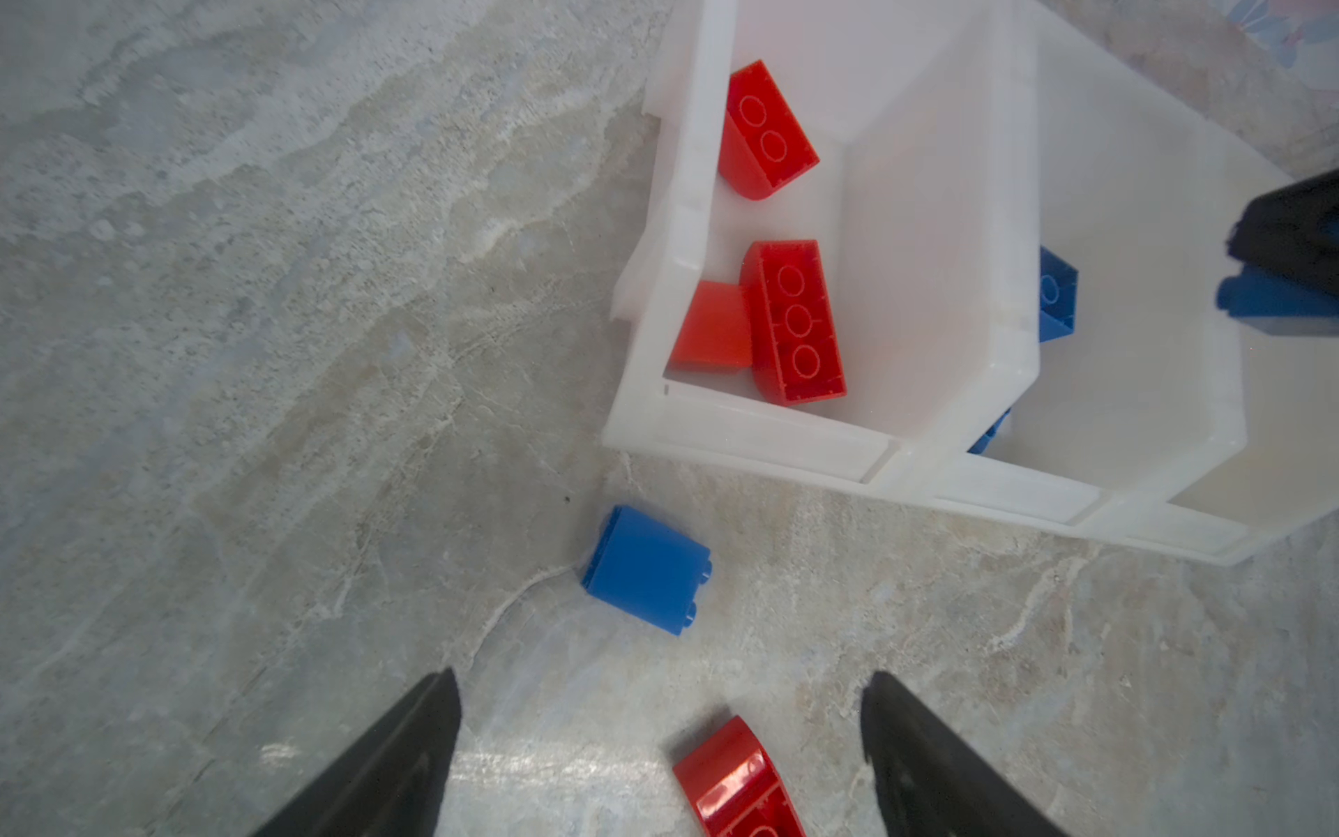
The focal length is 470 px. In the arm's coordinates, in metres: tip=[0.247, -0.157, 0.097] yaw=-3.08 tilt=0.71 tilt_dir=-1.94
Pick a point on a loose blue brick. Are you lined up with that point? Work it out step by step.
Loose blue brick: pixel (645, 569)
Where the gripper would land, going straight down: (584, 607)
Offset right in the image ≈ 0.018 m
Offset up in the image ≈ 0.013 m
Image right, in the arm's axes = (cos(yaw), sin(yaw)) = (cos(-3.08), sin(-3.08)) = (-0.998, -0.062)
Image up, in the arm's axes = (-sin(yaw), cos(yaw)) = (0.062, -0.998)
Move = offset right × image right + offset up × image up = 0.018 × (-0.998, -0.062) + 0.013 × (0.062, -0.998) = (-0.017, -0.014) m
New position = tip + move = (0.247, -0.157) + (-0.017, -0.014) = (0.230, -0.171) m
Distance to move = √((-0.017)² + (-0.014)²) = 0.022 m
Lined up (within 0.02 m)? 0.022 ≥ 0.02, so no
